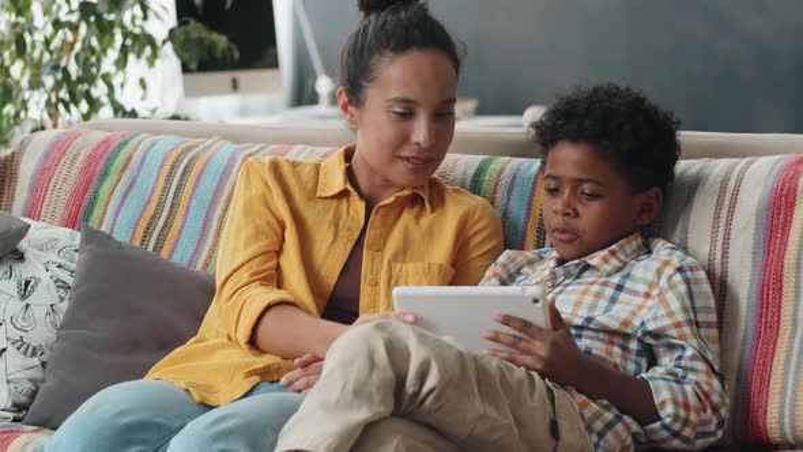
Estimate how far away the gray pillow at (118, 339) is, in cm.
227.8
